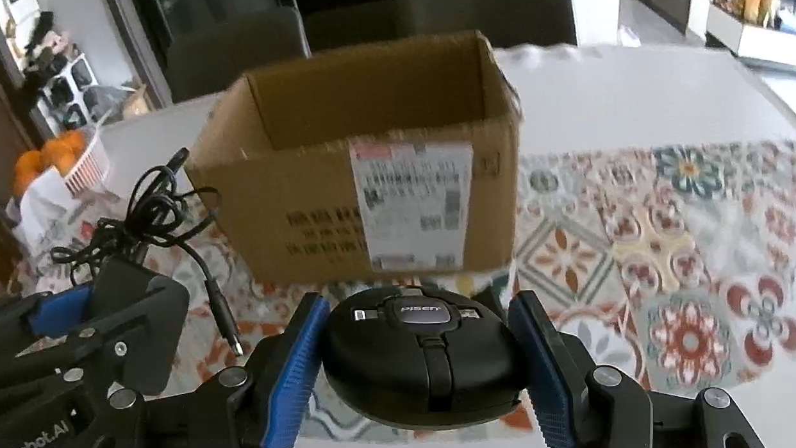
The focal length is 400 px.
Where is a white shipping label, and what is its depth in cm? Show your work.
Pixel: (411, 189)
Edges: (358, 207), (467, 207)
Size in the image = 467 − 358 = 109 px
Actual size ≈ 7.5 cm
Depth = focal length × actual size ÷ size in the image = 400 × 7.5 ÷ 109 = 27.5 cm
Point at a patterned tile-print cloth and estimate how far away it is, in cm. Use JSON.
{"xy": [695, 267], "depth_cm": 29.4}
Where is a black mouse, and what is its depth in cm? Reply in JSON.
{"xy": [414, 357], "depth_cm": 9.1}
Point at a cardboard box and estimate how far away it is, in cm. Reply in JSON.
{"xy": [418, 116], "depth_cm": 38.4}
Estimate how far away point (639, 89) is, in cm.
50.9
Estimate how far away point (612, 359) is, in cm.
25.6
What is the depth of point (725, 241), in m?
0.30
